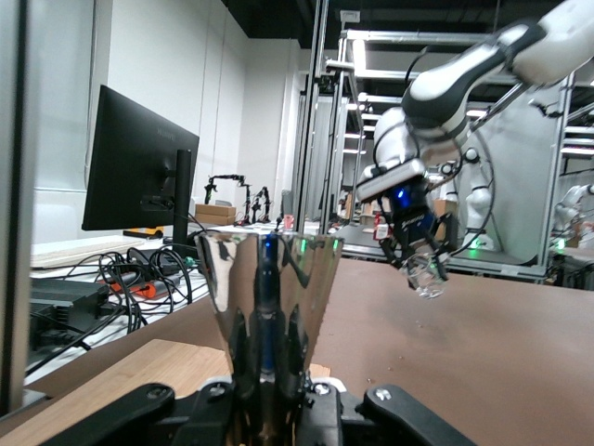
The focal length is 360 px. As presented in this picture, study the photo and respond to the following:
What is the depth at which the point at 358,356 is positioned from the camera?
0.525 meters

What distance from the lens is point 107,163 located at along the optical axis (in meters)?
0.795

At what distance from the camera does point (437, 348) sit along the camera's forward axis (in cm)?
58.5

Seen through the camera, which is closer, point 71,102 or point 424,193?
point 424,193

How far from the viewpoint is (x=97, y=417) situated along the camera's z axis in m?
0.096

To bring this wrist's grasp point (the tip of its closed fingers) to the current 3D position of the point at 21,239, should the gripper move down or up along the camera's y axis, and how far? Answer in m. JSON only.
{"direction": "up", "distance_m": 0.052}

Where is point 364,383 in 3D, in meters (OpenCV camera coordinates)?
(0.080, 0.195, 0.446)

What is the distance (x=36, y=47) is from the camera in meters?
0.294

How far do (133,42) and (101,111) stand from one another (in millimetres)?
2605

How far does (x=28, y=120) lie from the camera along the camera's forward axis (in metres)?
0.295

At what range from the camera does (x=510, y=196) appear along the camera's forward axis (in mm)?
2385

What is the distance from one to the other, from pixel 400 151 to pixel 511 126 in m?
2.414

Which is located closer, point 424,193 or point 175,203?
point 424,193

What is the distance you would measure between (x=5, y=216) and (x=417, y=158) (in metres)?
0.529

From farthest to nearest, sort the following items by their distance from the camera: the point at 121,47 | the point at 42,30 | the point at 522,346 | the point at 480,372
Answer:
1. the point at 121,47
2. the point at 522,346
3. the point at 480,372
4. the point at 42,30

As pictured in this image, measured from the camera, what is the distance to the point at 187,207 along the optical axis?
1040 millimetres

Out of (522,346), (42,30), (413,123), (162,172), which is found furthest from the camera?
(162,172)

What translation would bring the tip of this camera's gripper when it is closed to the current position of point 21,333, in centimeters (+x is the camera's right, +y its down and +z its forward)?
(-23.1, 3.0, 14.5)

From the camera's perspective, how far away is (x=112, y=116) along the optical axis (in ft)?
2.592

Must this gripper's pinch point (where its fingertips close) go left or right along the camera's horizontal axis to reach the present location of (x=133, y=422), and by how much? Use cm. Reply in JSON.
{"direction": "left", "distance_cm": 3.6}

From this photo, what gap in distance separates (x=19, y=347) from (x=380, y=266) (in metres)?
1.203

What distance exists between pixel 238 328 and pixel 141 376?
0.346 m

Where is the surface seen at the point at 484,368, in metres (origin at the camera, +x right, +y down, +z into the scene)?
(0.271, 0.208, 0.524)

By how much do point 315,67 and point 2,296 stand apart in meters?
1.330

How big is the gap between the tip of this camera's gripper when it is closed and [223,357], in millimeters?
306

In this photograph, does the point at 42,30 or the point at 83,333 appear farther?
the point at 83,333

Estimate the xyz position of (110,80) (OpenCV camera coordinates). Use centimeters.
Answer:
(-142.4, -110.1, 268.2)
